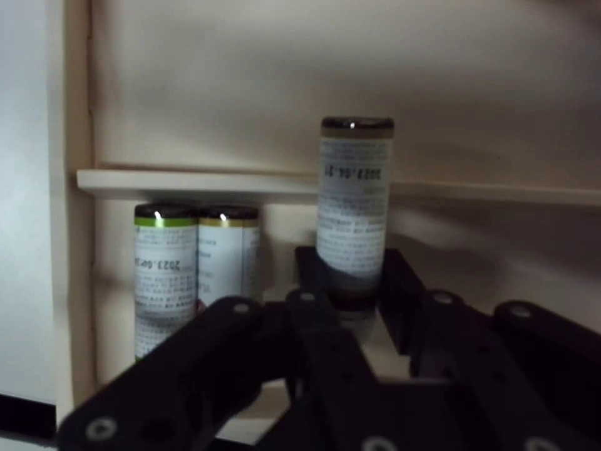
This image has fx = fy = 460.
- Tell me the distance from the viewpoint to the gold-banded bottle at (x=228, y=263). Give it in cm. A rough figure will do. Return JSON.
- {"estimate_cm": 17}
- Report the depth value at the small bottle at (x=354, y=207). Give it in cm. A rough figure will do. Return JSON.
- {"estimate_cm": 15}
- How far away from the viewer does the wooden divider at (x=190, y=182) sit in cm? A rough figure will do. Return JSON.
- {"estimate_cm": 16}
